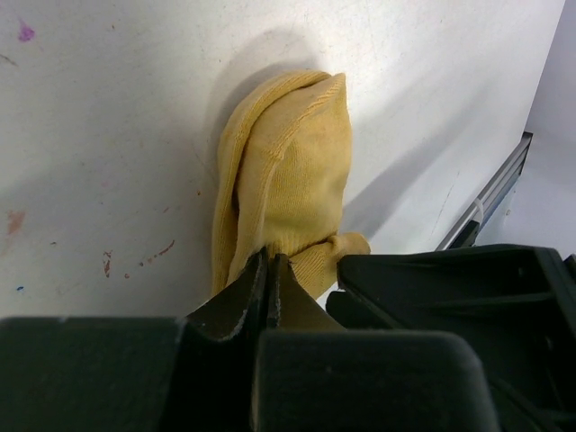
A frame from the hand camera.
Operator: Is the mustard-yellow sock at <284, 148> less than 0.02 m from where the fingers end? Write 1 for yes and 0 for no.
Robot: 0
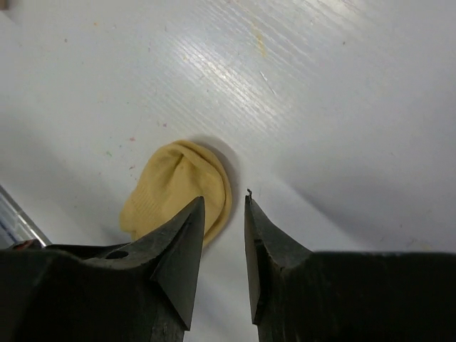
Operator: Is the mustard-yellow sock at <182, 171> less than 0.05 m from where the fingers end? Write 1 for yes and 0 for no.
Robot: 0
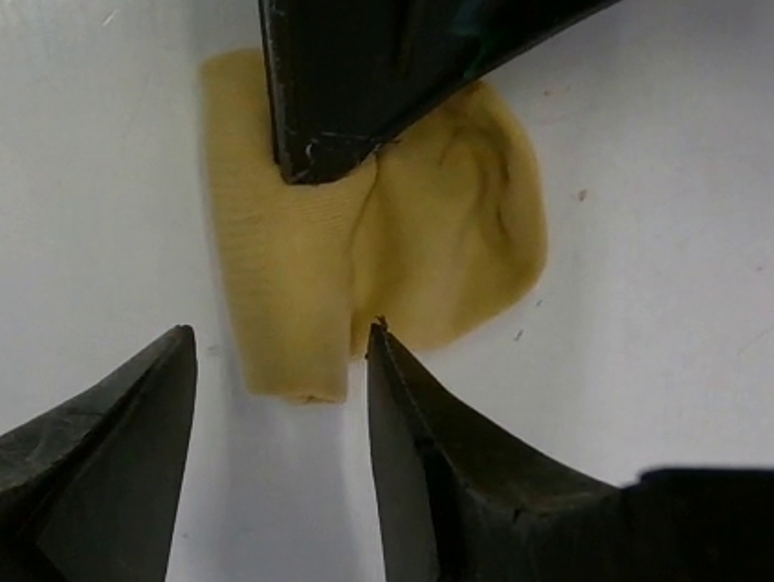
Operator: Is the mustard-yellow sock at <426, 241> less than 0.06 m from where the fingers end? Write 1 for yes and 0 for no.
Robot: 1
